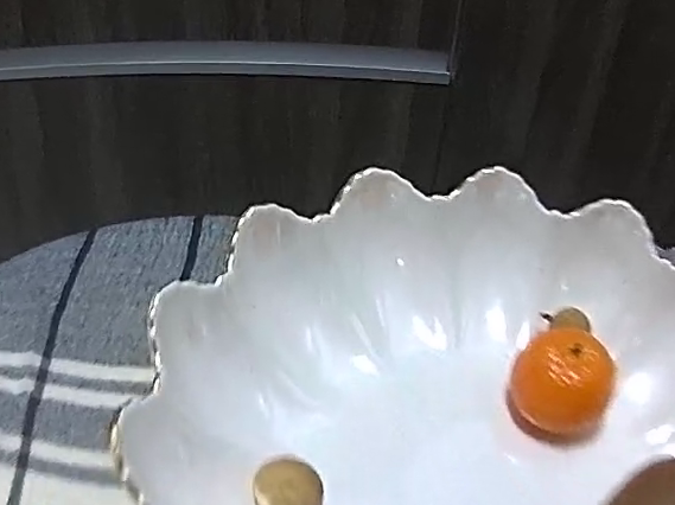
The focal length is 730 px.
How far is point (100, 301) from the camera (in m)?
0.372
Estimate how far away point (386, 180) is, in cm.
32.9
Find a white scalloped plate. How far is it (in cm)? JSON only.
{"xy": [358, 338], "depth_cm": 32.9}
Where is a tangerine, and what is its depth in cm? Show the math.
Pixel: (562, 375)
Endpoints: (548, 437), (575, 328)
Apparent size = √((575 - 548)² + (437 - 328)²) = 112 px
True size ≈ 4.7 cm
Depth = focal length × true size / apparent size = 730 × 4.7 / 112 = 30.6 cm
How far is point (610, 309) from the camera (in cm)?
32.2
